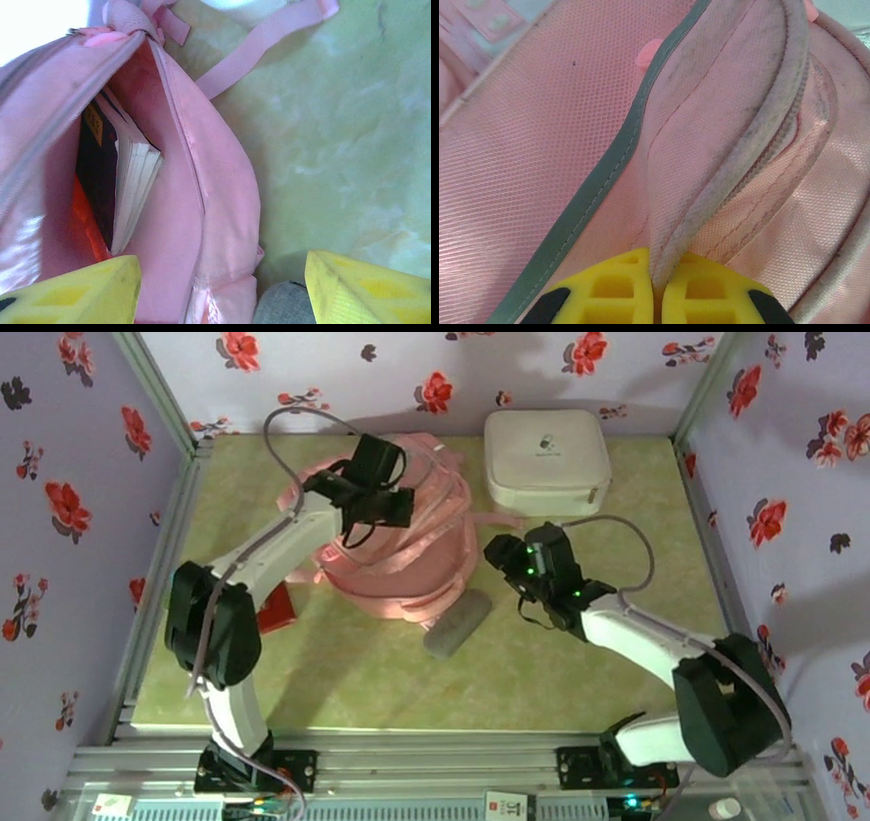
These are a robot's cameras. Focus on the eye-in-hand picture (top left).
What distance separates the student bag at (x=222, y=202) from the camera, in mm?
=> Around 188 millimetres
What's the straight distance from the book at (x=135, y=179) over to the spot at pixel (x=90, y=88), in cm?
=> Around 10.1 centimetres
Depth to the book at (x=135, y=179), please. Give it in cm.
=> Around 25.9 centimetres
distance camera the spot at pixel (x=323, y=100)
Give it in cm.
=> Around 18.9 centimetres
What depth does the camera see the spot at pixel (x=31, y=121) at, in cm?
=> Around 17.3 centimetres
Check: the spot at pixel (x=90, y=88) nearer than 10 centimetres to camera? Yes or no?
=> No
